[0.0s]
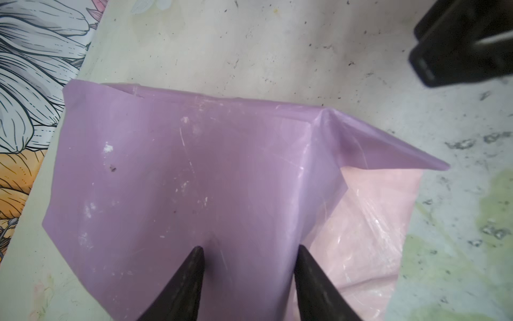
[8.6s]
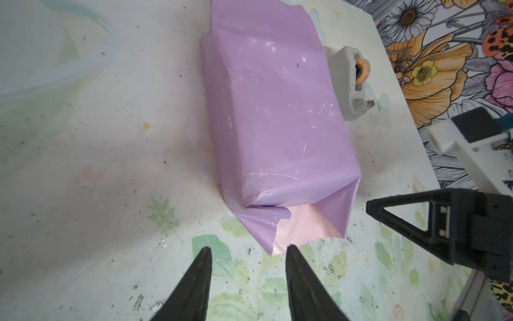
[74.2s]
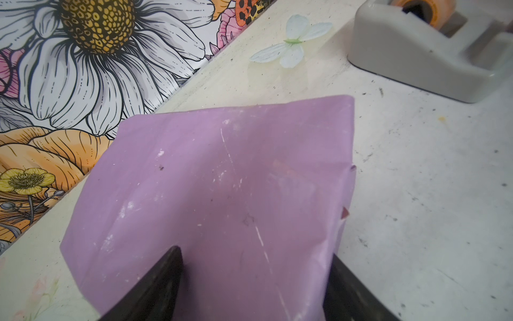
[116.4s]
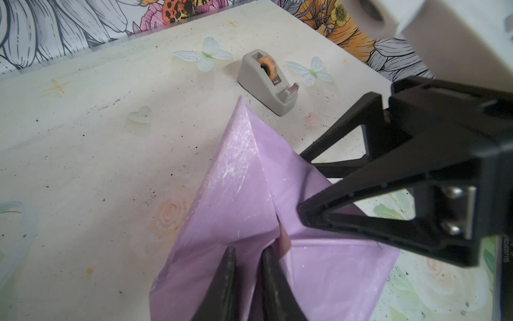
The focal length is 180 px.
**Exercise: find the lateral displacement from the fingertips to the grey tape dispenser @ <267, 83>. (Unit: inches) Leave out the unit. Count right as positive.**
1.4

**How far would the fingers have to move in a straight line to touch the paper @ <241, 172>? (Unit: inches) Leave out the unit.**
1.7

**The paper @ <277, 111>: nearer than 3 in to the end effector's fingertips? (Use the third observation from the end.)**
no

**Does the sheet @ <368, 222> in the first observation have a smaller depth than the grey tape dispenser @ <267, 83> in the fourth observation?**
yes

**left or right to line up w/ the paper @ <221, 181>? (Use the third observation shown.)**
left

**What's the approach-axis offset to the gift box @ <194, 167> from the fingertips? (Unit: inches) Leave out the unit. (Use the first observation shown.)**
1.1

